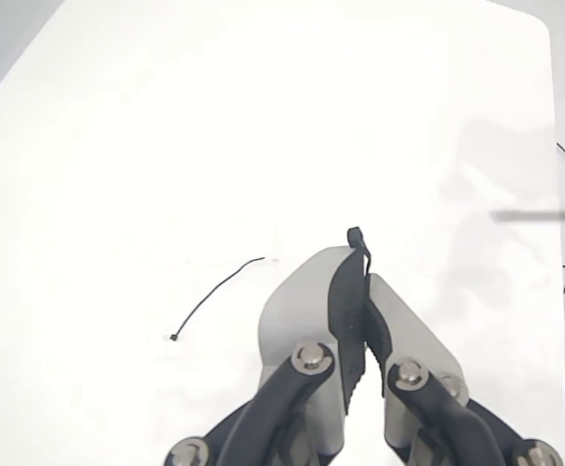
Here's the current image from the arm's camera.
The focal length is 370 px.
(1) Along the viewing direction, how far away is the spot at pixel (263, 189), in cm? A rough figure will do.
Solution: Approx. 36 centimeters.
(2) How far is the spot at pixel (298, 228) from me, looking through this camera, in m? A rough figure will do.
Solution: Approx. 0.34 meters.
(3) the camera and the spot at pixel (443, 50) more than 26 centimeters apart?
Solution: Yes.
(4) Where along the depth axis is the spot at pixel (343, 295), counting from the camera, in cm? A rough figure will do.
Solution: Approx. 11 centimeters.
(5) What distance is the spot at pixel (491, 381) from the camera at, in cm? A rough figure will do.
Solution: Approx. 27 centimeters.
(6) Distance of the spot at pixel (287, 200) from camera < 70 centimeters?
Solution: Yes.
